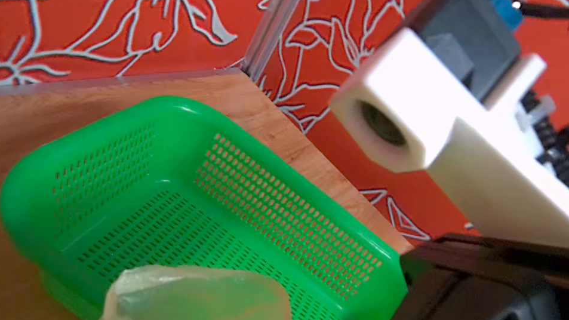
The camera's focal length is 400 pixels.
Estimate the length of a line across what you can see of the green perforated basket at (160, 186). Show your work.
Actual size ≈ 33.9 cm
Edge pixels: (0, 203), (361, 224)
Size in the image = √((361 − 0)² + (224 − 203)²) = 362 px
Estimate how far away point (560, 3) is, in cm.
56.8
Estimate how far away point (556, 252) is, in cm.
13.3
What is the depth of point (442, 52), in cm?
11.8
